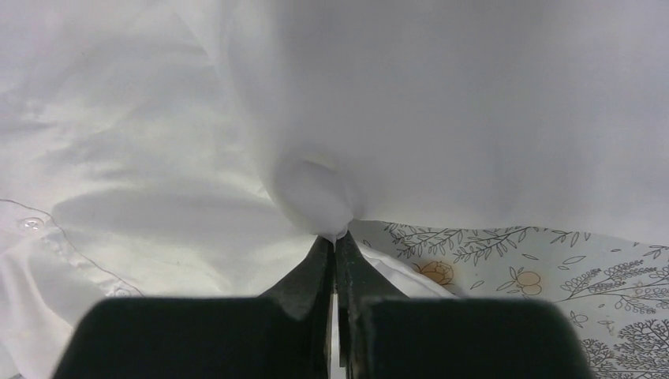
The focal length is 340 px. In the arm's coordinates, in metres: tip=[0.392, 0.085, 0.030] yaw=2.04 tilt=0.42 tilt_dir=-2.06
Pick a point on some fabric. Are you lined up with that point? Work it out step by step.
Fabric: at (210, 120)
Where the gripper would land: (345, 212)
Gap right in the picture ≈ -0.069 m
Gap up in the picture ≈ 0.039 m
Picture right, in the arm's axes = (cos(yaw), sin(yaw)) = (cos(2.04), sin(2.04)) = (-0.452, 0.892)
Picture up, in the arm's axes = (-sin(yaw), cos(yaw)) = (-0.892, -0.452)
Move = gap right × picture right + gap up × picture up = -0.069 × (-0.452, 0.892) + 0.039 × (-0.892, -0.452) = (-0.004, -0.079) m
New position = tip + move = (0.392, 0.085) + (-0.004, -0.079) = (0.388, 0.006) m
Length of the move = √((-0.004)² + (-0.079)²) = 0.079 m
Lined up (within 0.02 m)? 0.079 ≥ 0.02, so no
